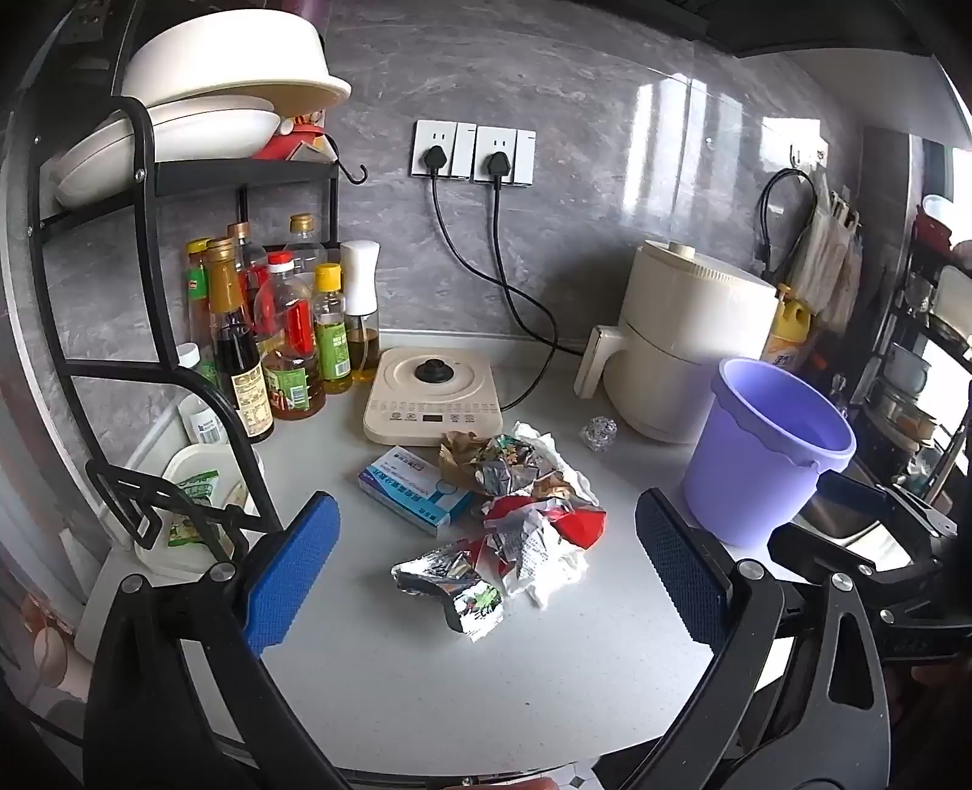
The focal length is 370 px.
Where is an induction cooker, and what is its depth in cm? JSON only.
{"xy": [432, 395], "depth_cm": 49.5}
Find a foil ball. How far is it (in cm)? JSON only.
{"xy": [599, 433], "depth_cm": 45.0}
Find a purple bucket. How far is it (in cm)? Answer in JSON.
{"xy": [766, 450], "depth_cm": 26.6}
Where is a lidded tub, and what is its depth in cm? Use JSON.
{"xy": [178, 468], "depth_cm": 32.5}
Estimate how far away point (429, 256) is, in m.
0.546
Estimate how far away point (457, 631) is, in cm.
23.6
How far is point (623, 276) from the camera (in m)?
0.589
